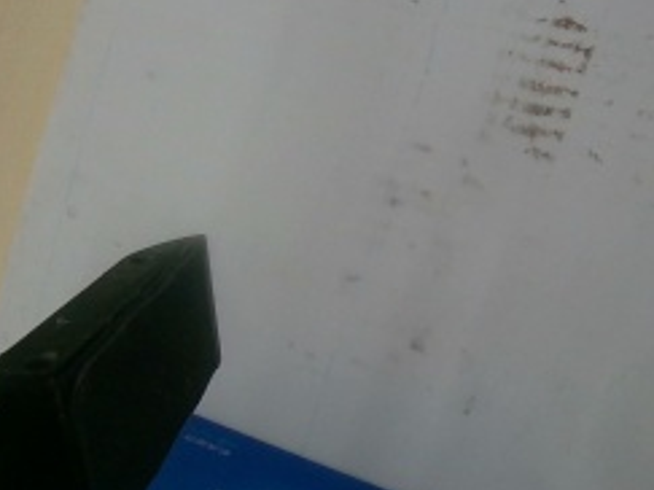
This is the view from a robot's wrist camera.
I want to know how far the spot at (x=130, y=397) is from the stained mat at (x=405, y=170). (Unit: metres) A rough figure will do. ~0.24 m
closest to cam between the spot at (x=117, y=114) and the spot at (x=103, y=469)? the spot at (x=103, y=469)
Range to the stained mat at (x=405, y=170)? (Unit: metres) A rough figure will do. ~0.30 m
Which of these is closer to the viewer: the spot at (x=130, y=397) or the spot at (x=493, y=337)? the spot at (x=130, y=397)
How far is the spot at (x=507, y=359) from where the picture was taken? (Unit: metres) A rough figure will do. ~0.29 m
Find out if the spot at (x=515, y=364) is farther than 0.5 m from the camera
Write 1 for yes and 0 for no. 0
